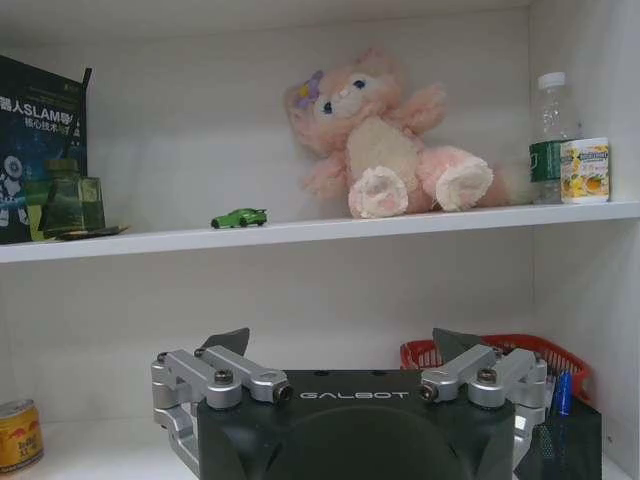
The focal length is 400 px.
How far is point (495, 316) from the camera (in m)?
0.701
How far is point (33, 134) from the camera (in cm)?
58.1
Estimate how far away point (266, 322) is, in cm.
70.8
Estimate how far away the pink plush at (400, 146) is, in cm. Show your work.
Physical span ≈ 20.3 cm
Edge pixels: (328, 197), (443, 117)
Span in the image = √((443 - 328)² + (197 - 117)²) = 140 px
Distance = focal length · physical span / span in the image = 400 · 20.3 / 140 = 58.0 cm
